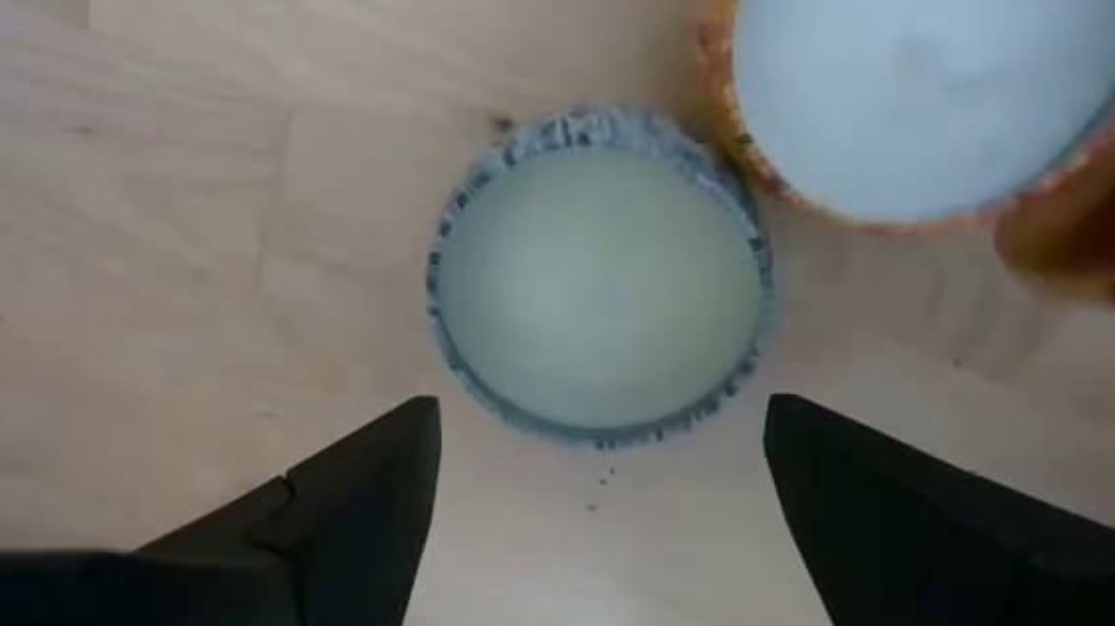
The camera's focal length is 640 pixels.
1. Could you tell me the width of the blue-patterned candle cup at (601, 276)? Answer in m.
0.059
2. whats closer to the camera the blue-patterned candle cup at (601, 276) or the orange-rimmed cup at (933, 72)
orange-rimmed cup
